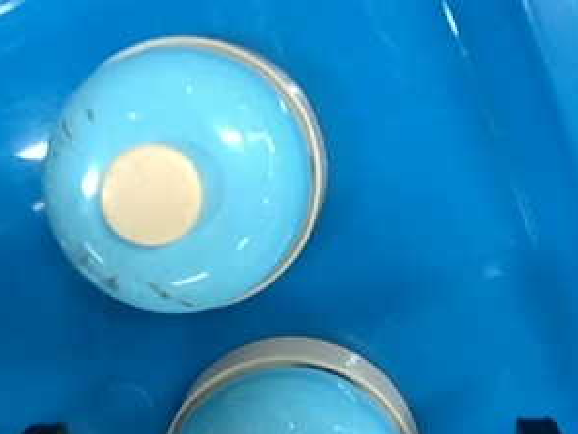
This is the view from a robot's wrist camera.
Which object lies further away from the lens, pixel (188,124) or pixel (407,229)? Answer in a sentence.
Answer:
Of pixel (188,124) and pixel (407,229), the one with the larger depth is pixel (407,229).
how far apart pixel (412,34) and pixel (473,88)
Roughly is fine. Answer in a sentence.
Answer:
Pixel (412,34) and pixel (473,88) are 20 millimeters apart.
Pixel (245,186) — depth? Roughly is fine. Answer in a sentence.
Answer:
The camera is separated from pixel (245,186) by 155 millimeters.
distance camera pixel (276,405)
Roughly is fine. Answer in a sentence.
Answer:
Along the camera's viewing axis, pixel (276,405) is 168 millimeters out.
